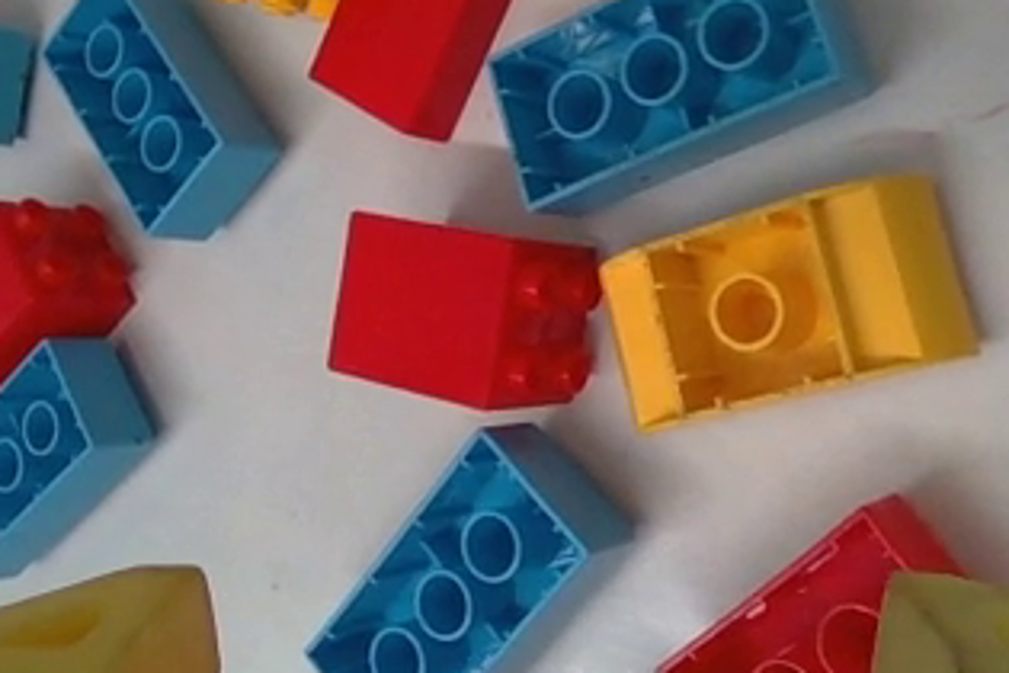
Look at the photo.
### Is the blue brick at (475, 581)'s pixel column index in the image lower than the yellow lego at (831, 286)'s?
yes

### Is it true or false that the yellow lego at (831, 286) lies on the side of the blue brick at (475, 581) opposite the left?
true

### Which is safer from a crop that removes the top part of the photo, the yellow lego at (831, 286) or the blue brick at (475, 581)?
the blue brick

